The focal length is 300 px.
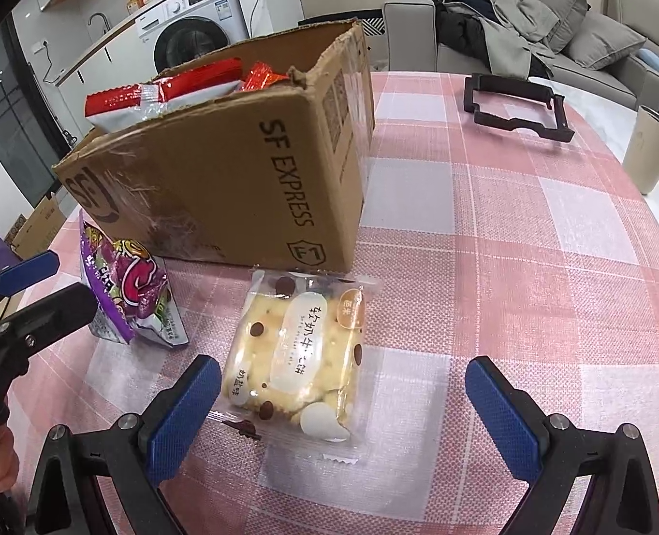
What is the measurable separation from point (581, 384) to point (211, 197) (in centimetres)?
20.0

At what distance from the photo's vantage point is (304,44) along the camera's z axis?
0.593 feet

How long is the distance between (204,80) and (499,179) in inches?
7.95

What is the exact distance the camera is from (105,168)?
0.121 meters

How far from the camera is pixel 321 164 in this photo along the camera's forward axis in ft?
0.327

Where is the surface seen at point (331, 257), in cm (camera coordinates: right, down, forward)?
(0.1, -0.5, 14.4)

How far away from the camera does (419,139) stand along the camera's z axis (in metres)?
0.229

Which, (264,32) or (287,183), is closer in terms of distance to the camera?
(287,183)

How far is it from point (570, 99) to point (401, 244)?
29.92 inches

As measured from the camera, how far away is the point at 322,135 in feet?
0.301

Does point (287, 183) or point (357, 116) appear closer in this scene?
point (287, 183)

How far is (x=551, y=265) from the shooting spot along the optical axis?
0.139m

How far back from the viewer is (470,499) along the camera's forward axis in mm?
84

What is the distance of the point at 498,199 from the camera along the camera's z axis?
175mm

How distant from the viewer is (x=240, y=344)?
13.0cm

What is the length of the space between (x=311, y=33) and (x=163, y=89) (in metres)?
0.123

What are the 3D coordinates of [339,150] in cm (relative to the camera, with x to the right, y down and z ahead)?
(0.4, -4.8, 11.4)

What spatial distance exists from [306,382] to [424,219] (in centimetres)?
11.8

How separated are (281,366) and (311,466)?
0.152 ft

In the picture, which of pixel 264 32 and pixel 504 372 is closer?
pixel 504 372

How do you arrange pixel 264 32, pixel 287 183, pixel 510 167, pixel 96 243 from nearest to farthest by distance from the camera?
pixel 287 183, pixel 96 243, pixel 510 167, pixel 264 32

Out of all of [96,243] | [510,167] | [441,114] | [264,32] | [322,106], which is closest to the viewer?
[322,106]

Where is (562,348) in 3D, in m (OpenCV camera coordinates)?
(0.117, 0.040, 0.111)
